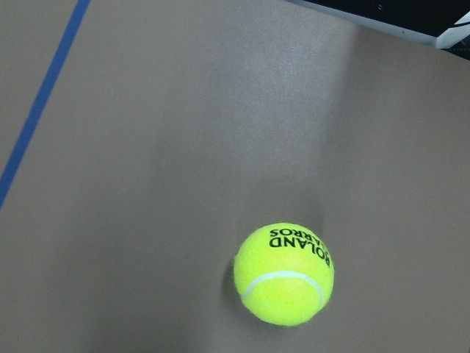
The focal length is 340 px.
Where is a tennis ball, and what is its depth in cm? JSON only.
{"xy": [283, 265], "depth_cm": 22.0}
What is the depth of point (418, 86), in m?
0.304
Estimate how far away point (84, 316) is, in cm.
26.4
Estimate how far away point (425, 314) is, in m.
0.280
